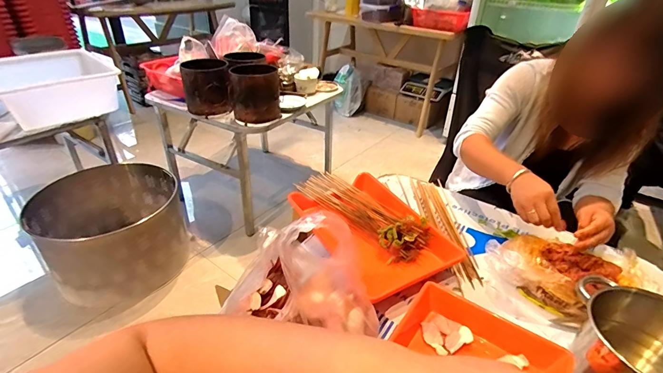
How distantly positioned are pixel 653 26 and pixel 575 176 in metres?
0.406

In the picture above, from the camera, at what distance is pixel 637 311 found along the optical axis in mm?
505

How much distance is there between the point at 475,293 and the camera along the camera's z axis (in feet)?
2.252

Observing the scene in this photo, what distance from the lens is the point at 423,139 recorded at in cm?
262.8

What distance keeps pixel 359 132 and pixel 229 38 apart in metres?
1.337

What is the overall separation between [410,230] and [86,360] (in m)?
0.586

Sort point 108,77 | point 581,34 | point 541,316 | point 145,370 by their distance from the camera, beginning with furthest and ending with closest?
point 108,77 > point 581,34 > point 541,316 > point 145,370

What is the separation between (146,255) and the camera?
1267 millimetres

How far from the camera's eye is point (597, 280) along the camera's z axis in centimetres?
55.8

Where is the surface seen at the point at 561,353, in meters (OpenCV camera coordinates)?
(0.351, 0.254, 0.537)

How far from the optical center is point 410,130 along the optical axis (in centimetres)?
273.9

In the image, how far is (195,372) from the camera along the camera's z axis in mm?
248

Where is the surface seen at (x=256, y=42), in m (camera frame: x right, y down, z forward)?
(-0.364, -0.702, 1.712)

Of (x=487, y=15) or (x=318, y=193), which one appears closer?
(x=318, y=193)

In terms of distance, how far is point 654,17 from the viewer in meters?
0.741

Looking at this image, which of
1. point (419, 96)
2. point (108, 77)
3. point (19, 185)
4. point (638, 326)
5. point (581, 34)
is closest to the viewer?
point (638, 326)

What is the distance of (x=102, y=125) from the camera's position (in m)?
1.331

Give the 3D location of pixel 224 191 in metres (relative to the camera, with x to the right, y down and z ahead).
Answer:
(-0.661, 0.028, 2.170)

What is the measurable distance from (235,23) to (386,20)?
128.1cm

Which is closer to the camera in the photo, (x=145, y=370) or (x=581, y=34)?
(x=145, y=370)

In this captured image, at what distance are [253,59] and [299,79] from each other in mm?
248

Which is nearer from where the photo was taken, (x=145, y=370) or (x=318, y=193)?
(x=145, y=370)

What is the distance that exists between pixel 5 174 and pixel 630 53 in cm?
276.8
